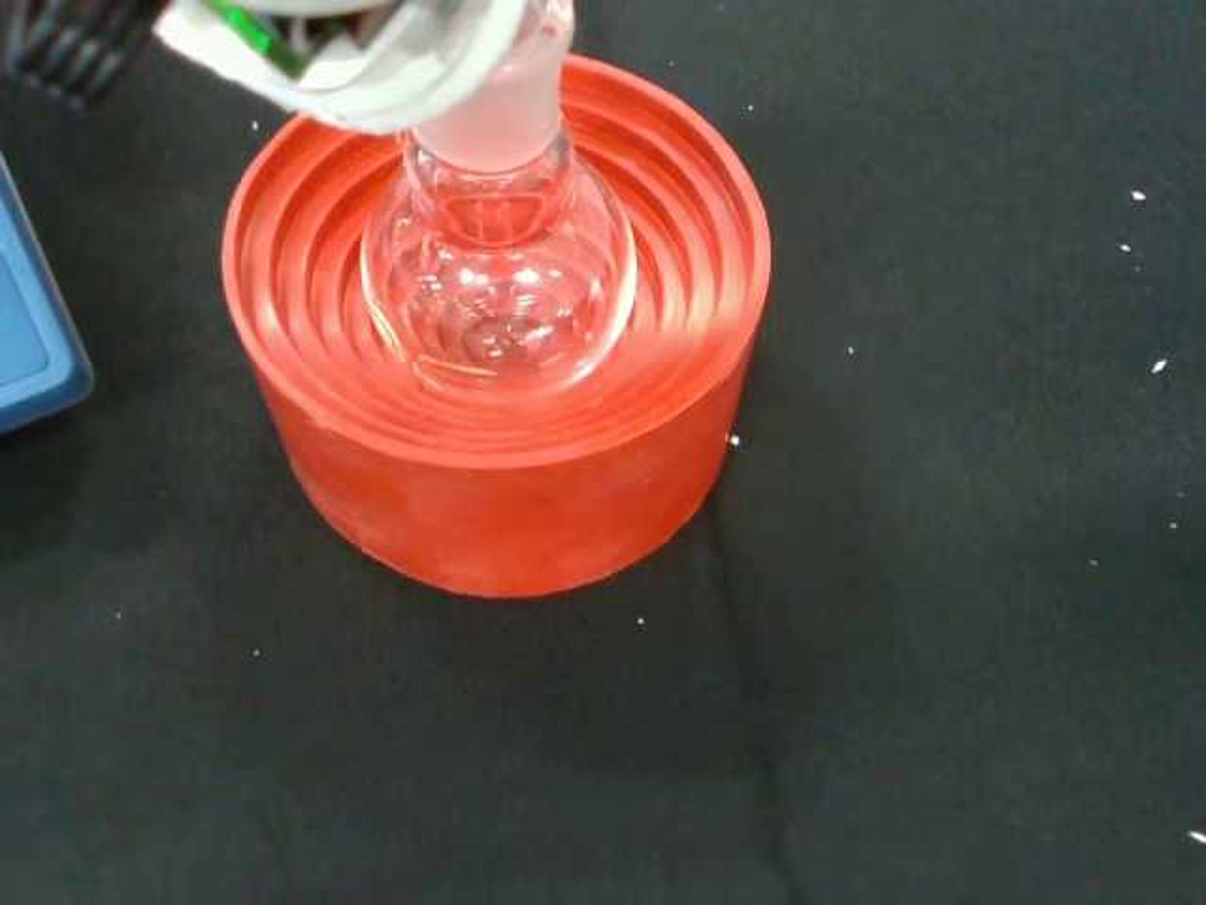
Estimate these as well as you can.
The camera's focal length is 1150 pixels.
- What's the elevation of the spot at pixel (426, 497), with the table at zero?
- 3.5cm
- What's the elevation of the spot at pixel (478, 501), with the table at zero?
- 3.7cm
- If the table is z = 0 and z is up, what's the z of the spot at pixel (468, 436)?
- 4.0cm
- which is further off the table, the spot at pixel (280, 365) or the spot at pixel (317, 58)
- The spot at pixel (317, 58)
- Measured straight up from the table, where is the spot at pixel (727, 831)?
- 0.0cm
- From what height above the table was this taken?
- 20.6cm
